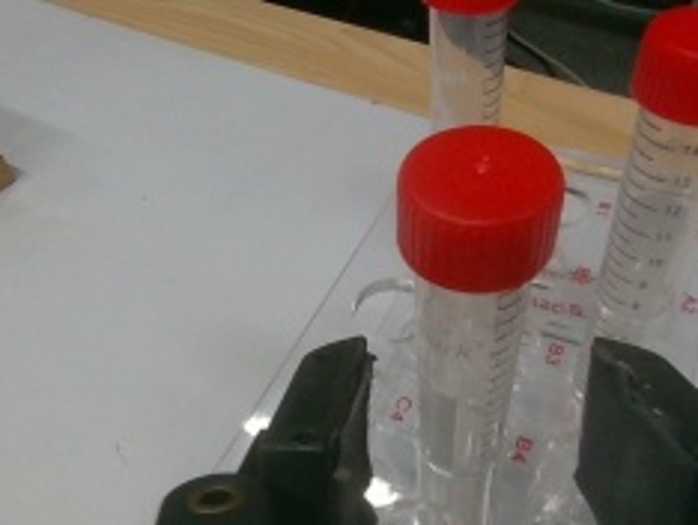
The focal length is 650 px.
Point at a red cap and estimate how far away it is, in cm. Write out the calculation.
Pixel: (478, 177)
Edge pixels: (480, 126), (480, 290)
Size in the image = 290 - 126 = 164 px
True size ≈ 2.1 cm
Depth = focal length × true size / size in the image = 650 × 2.1 / 164 = 8.3 cm
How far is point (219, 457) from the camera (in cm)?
20.0
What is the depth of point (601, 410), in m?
0.093
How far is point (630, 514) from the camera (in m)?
0.085
